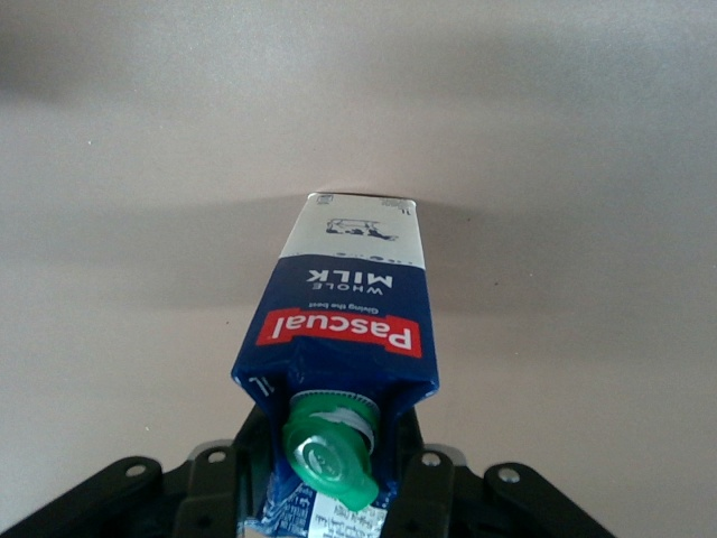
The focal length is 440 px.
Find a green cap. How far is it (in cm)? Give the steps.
Position in the image: (325, 445)
Edges: (330, 391), (330, 495)
Size in the image = 495 − 391 = 104 px
Real size ≈ 3.1 cm
Depth = focal length × real size ÷ size in the image = 440 × 3.1 ÷ 104 = 13.1 cm
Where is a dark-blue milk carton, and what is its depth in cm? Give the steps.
Position in the image: (337, 358)
Edges: (234, 365), (436, 365)
Size in the image = 436 − 234 = 202 px
Real size ≈ 6.5 cm
Depth = focal length × real size ÷ size in the image = 440 × 6.5 ÷ 202 = 14.2 cm
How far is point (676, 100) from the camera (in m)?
0.27
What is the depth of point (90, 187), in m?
0.30
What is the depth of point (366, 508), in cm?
13.7
